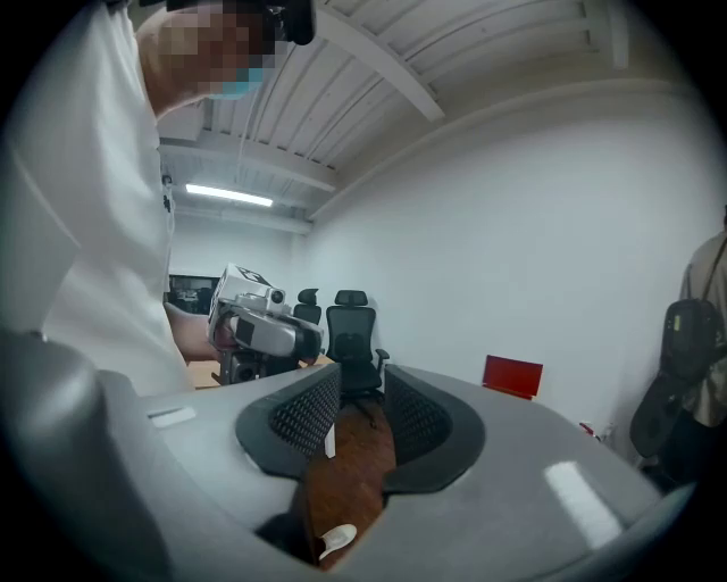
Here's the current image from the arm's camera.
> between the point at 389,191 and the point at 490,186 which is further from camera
point at 389,191
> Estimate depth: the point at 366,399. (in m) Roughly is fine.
1.3
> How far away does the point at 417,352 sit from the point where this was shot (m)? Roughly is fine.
1.1
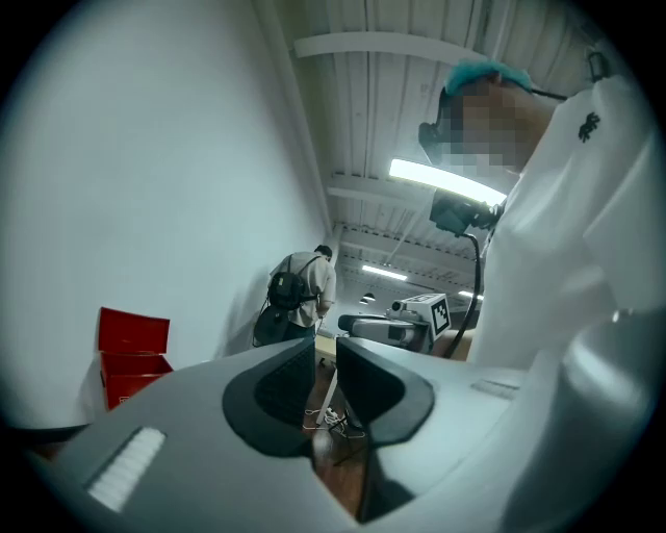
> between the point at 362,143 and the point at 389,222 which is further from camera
point at 389,222
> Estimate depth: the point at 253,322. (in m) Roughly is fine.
1.2
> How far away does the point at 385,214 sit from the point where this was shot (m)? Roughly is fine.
2.3
